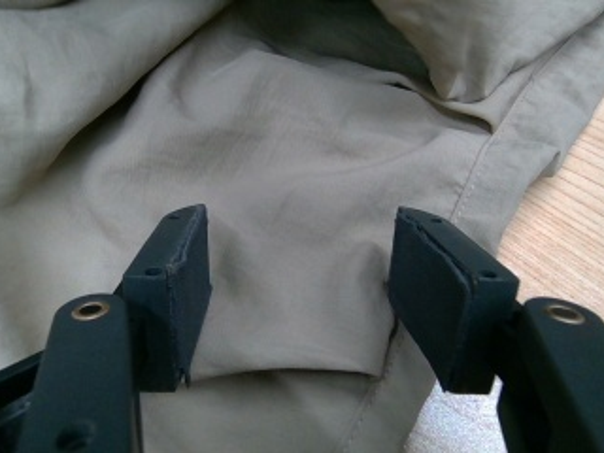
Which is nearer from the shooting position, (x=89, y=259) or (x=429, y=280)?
(x=429, y=280)

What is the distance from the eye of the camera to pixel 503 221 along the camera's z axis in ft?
0.358

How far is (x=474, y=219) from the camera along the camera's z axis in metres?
0.107

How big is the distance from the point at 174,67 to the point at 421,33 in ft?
0.278

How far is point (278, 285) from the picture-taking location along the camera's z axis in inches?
3.91

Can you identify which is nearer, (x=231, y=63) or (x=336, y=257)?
(x=336, y=257)

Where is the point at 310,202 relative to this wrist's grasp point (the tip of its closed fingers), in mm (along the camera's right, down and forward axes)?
(3, -13, -3)

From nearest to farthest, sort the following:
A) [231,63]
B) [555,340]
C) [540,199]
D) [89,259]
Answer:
[555,340] < [89,259] < [540,199] < [231,63]

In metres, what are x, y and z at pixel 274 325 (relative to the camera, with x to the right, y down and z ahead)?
(-0.006, 0.023, 0.094)

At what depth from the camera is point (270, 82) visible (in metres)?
0.137

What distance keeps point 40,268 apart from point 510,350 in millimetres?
107

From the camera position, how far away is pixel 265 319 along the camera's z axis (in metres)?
0.095

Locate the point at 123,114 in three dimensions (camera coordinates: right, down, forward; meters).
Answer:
(-0.062, -0.039, 0.137)

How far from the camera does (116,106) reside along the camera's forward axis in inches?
5.54

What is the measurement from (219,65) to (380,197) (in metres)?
0.082

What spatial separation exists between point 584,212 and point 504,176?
0.119ft

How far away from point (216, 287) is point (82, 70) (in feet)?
0.290

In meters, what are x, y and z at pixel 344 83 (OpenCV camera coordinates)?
(0.014, -0.048, 0.141)

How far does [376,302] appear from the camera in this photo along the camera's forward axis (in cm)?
9.7

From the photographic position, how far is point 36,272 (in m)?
0.100

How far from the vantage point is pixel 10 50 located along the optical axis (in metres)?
0.120

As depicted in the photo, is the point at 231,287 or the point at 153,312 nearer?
the point at 153,312

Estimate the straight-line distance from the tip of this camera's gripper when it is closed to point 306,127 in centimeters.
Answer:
4.1

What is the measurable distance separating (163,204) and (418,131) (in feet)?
0.264

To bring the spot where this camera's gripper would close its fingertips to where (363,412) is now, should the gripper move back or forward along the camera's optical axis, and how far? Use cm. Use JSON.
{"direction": "back", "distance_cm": 2.5}

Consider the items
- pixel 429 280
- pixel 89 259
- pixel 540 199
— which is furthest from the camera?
pixel 540 199

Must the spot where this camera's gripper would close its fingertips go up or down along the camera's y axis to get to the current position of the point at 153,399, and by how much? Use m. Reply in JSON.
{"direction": "down", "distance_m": 0.031}
